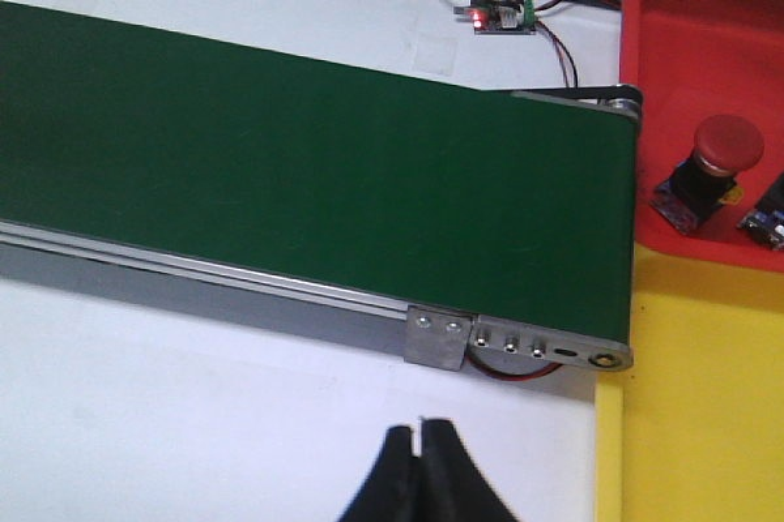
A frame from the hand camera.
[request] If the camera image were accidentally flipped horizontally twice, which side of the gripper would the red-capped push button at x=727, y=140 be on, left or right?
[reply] right
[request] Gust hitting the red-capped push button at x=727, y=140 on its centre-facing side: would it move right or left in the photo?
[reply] right
